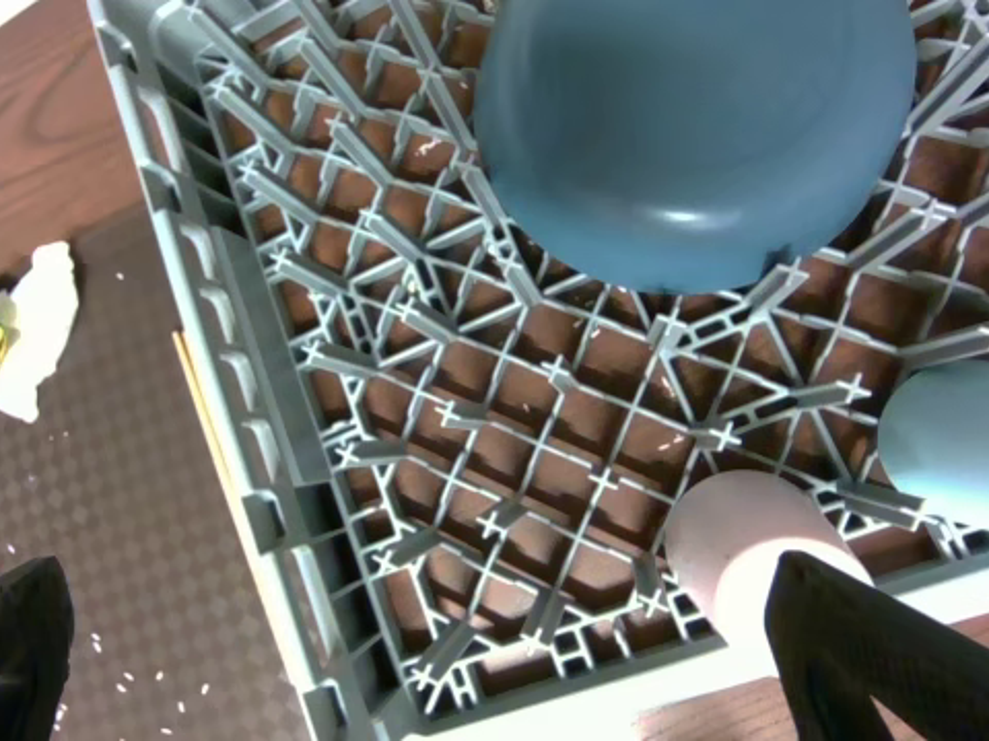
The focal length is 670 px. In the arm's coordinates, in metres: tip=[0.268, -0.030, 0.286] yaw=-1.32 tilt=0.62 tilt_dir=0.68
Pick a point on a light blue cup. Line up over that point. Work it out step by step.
Light blue cup: at (983, 433)
Going straight down, the gripper lands at: (574, 495)
Gap right in the picture ~ 0.158 m
Gap up in the picture ~ 0.032 m
Picture right, in the arm's axes = (cos(yaw), sin(yaw)) = (cos(-1.32), sin(-1.32)) = (0.248, -0.969)
Picture up, in the arm's axes = (-sin(yaw), cos(yaw)) = (0.969, 0.248)
Move = gap right * picture right + gap up * picture up = 0.158 * (0.248, -0.969) + 0.032 * (0.969, 0.248) = (0.070, -0.145) m
Target = tip + move = (0.268, -0.030) + (0.070, -0.145) = (0.338, -0.175) m
Distance to move = sqrt(0.070**2 + (-0.145)**2) = 0.161 m
Lined up before the move (within 0.02 m)? 0.161 >= 0.02, so no
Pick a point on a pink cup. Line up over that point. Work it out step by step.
Pink cup: at (746, 517)
Going straight down, the gripper lands at: (574, 495)
Gap right in the picture ~ 0.077 m
Gap up in the picture ~ -0.003 m
Picture right, in the arm's axes = (cos(yaw), sin(yaw)) = (cos(-1.32), sin(-1.32)) = (0.248, -0.969)
Picture up, in the arm's axes = (-sin(yaw), cos(yaw)) = (0.969, 0.248)
Move = gap right * picture right + gap up * picture up = 0.077 * (0.248, -0.969) + (-0.003) * (0.969, 0.248) = (0.016, -0.075) m
Target = tip + move = (0.268, -0.030) + (0.016, -0.075) = (0.284, -0.105) m
Distance to move = sqrt(0.016**2 + (-0.075)**2) = 0.077 m
Lined up before the move (within 0.02 m)? 0.077 >= 0.02, so no
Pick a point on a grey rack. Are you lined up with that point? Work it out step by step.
Grey rack: at (279, 101)
Going straight down, the gripper lands at: (574, 495)
Gap right in the picture ~ -0.185 m
Gap up in the picture ~ 0.253 m
Picture right, in the arm's axes = (cos(yaw), sin(yaw)) = (cos(-1.32), sin(-1.32)) = (0.248, -0.969)
Picture up, in the arm's axes = (-sin(yaw), cos(yaw)) = (0.969, 0.248)
Move = gap right * picture right + gap up * picture up = -0.185 * (0.248, -0.969) + 0.253 * (0.969, 0.248) = (0.199, 0.242) m
Target = tip + move = (0.268, -0.030) + (0.199, 0.242) = (0.467, 0.212) m
Distance to move = sqrt(0.199**2 + 0.242**2) = 0.313 m
Lined up (within 0.02 m)? 0.313 >= 0.02, so no
